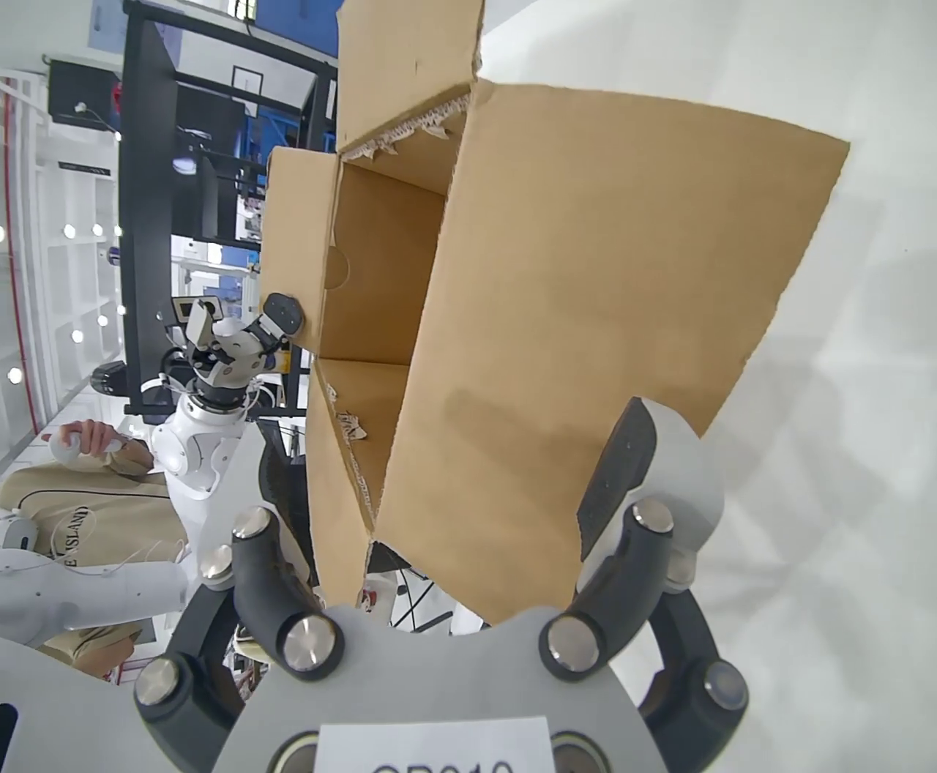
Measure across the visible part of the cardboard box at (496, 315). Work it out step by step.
Physical size ≈ 22.7 cm
Edge pixels: (403, 555), (584, 91)
Size in the image = √((584 − 403)² + (555 − 91)²) = 498 px
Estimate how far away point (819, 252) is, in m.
0.16
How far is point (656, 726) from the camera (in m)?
0.06
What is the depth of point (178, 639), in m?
0.07
